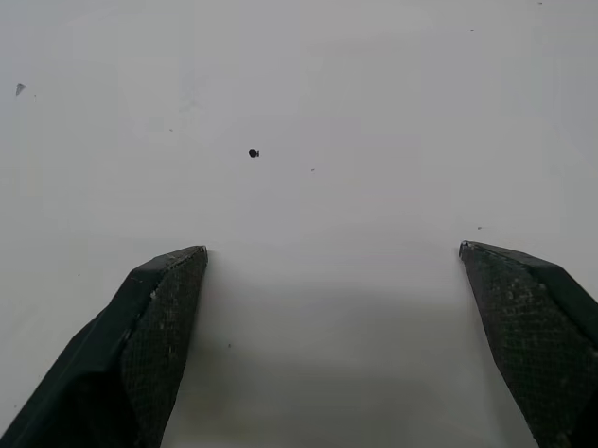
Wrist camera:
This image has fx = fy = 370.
The distance between the lens and the point at (272, 308) is 4 inches.
In this image, the depth of the point at (236, 255) is roughly 4 inches.
In the real scene, the point at (165, 407) and the point at (427, 294) are separated by 3 inches, point to point.
The point at (503, 372) lies at roughly 3 inches from the camera.
The additional distance from the camera to the point at (427, 345), beyond the point at (165, 407), is 1 inch.
The point at (457, 252) appears at a camera distance of 4 inches.
